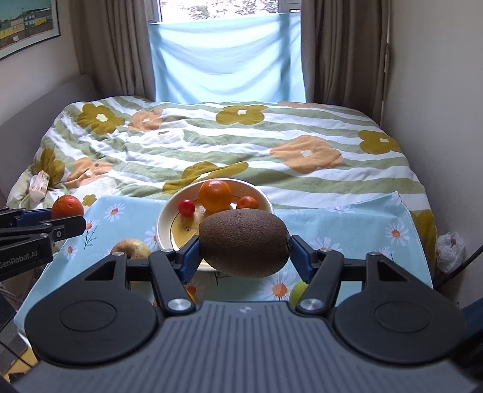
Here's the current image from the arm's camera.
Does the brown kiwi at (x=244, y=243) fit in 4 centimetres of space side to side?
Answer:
No
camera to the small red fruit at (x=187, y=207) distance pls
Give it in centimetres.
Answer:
Approximately 39.3 centimetres
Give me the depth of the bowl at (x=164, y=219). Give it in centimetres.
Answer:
Approximately 38.0 centimetres
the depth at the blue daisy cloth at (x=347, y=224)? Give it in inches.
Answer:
Approximately 14.8 inches
